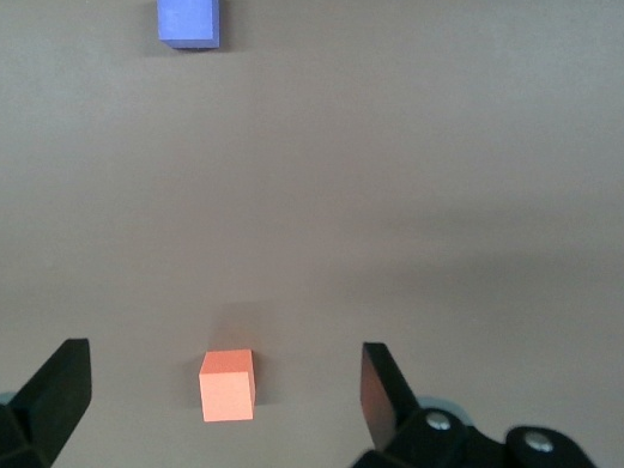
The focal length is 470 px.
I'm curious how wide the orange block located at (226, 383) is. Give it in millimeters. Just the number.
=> 66
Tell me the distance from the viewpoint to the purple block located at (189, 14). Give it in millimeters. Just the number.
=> 501
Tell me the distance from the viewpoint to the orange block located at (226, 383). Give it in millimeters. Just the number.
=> 564
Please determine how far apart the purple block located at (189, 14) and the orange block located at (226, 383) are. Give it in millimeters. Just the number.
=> 434
